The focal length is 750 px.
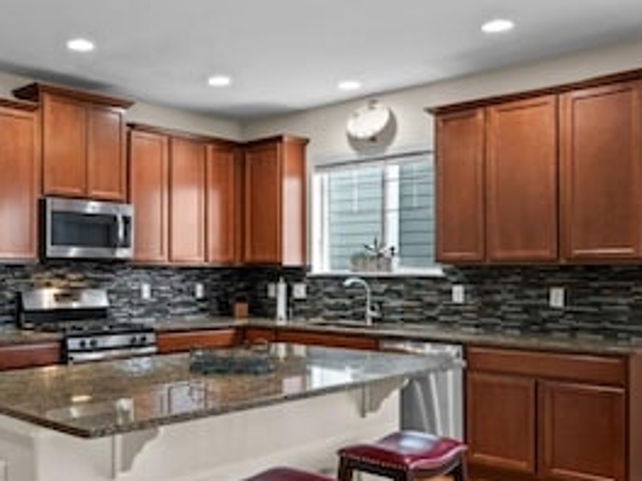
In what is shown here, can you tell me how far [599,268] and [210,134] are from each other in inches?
128

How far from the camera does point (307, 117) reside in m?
6.45

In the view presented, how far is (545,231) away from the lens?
15.8ft

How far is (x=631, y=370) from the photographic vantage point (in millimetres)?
4245

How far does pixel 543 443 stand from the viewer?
4459 millimetres

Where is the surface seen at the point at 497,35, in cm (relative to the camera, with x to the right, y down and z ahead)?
(97, -117, 459)

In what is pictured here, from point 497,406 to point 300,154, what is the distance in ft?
8.92

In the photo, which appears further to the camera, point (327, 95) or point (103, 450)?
point (327, 95)

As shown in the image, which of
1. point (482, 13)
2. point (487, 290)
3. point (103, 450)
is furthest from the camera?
point (487, 290)

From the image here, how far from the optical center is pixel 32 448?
79.9 inches

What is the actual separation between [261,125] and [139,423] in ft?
16.6

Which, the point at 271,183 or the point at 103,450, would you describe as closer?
the point at 103,450

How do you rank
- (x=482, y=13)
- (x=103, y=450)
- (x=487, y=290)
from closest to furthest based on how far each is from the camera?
1. (x=103, y=450)
2. (x=482, y=13)
3. (x=487, y=290)

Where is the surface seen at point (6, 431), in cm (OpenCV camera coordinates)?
(-96, 58, 213)

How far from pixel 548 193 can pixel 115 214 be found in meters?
2.85

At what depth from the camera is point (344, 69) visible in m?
5.18

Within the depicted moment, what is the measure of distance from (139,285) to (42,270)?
929 millimetres

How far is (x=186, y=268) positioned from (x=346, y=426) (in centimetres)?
337

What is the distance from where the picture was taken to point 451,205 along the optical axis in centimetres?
522

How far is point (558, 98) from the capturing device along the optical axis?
4.81 metres

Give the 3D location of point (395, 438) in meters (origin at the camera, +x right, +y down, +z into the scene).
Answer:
(0.28, 0.80, 3.06)

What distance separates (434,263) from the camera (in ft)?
18.5
